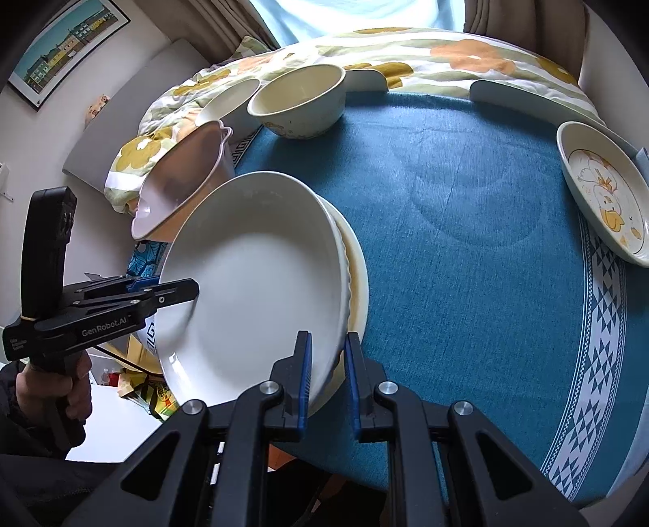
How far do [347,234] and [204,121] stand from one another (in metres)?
0.324

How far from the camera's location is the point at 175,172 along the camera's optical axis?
0.922 ft

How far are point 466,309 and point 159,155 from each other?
1011 millimetres

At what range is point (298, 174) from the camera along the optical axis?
0.240 meters

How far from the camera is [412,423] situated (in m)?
0.058

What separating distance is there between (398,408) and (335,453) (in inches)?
4.67

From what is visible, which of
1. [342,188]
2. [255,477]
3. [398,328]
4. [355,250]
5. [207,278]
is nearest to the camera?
[255,477]

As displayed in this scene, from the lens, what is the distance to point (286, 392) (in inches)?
2.95

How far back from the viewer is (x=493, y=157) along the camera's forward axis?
17.6 cm

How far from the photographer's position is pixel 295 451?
0.501 feet

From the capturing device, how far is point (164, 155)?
0.260 metres

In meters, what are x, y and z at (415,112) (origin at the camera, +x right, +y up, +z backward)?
(0.101, 0.183, -0.221)

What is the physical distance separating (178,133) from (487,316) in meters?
1.087

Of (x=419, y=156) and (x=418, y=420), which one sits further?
(x=419, y=156)

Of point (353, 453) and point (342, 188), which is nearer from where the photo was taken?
point (353, 453)

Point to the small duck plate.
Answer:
(604, 194)

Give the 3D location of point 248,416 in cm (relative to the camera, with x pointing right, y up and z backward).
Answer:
(-2.2, -4.0, -6.2)

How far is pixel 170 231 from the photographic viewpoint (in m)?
0.217
